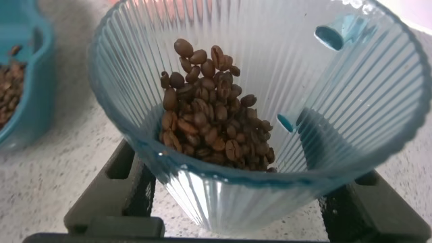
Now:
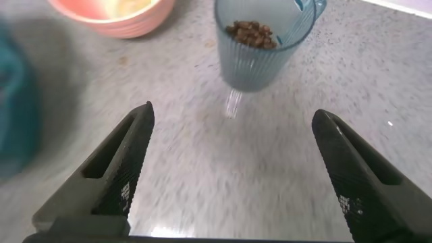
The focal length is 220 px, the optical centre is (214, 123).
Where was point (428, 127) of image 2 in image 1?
[431, 135]
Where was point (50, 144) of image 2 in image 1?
[62, 122]
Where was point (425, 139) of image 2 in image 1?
[429, 146]
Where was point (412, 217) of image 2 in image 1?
on the gripper
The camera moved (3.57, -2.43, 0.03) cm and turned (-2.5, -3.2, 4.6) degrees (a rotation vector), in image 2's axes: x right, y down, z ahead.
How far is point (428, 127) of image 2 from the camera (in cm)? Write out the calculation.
Same point in image 1: (431, 135)
Lens distortion: small
Without the rotation = (431, 135) rotated by (2.5, 3.2, -4.6) degrees = (457, 107)
Shift in x = 457 − 428 = 29 px
Pixels from centre = 457 − 214 = 243 px
Depth = (focal length × move right − pixels from centre × move ahead) / shift = (220 × 3.57 − 243 × 0.03) / 29 = (785.4 − 7.29) / 29 = 778.11 / 29 = 26.8 cm
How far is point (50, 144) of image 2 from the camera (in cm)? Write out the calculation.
Same point in image 1: (62, 122)
Lens distortion: small
Without the rotation = (62, 122) rotated by (2.5, 3.2, -4.6) degrees = (80, 124)
Shift in x = 80 − 50 = 30 px
Pixels from centre = 80 − 214 = -134 px
Depth = (focal length × move right − pixels from centre × move ahead) / shift = (220 × 3.57 − (-134) × 0.03) / 30 = (785.4 − (-4.02)) / 30 = 789.42 / 30 = 26.3 cm
